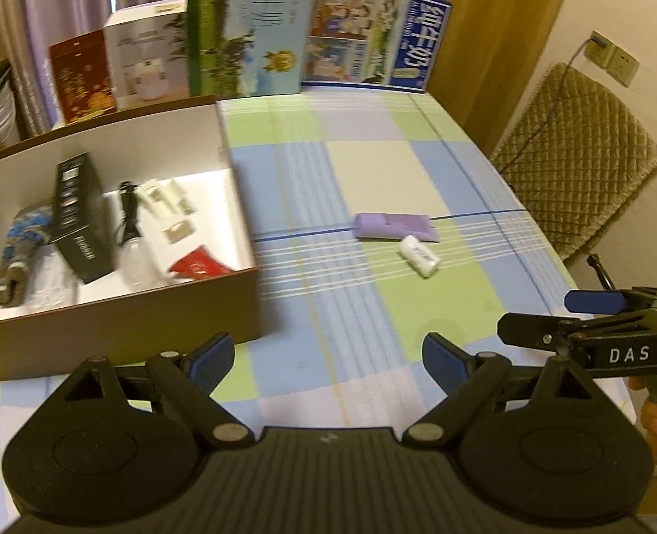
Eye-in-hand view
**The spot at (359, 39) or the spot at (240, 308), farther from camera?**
The spot at (359, 39)

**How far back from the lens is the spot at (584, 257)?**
Around 0.783 m

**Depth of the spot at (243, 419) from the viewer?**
Around 0.260 m

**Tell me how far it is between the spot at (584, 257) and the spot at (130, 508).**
Around 1.094 m

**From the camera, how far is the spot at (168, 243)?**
Around 0.347 m

